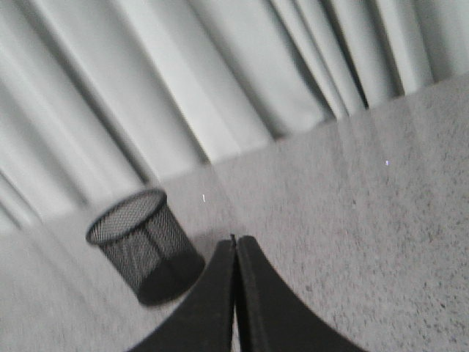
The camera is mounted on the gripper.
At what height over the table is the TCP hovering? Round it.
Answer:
I'd estimate 6in.
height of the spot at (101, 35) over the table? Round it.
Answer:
It's 11in up.
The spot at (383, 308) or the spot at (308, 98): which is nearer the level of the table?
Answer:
It's the spot at (383, 308).
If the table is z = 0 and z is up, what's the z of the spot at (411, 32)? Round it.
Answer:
It's 3in up.
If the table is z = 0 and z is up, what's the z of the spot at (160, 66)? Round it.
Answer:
It's 8in up.
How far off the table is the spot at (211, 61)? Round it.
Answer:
Its height is 6in.
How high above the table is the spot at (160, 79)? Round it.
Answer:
It's 7in up.
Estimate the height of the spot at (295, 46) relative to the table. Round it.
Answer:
It's 5in up.
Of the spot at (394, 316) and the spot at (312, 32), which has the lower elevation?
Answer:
The spot at (394, 316) is lower.
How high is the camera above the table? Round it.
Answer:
It's 9in up.
